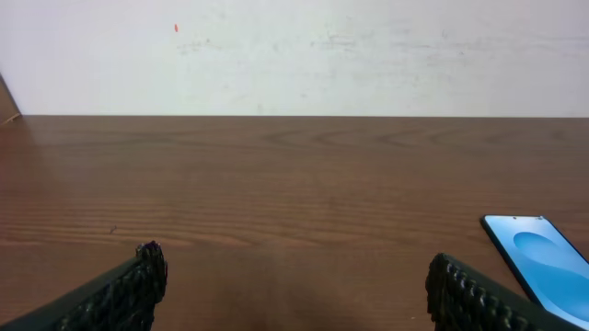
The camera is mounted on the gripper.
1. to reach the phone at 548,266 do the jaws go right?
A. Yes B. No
A
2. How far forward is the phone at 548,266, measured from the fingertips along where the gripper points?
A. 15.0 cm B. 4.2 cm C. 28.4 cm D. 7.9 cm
A
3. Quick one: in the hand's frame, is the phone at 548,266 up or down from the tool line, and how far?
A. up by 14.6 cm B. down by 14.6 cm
B
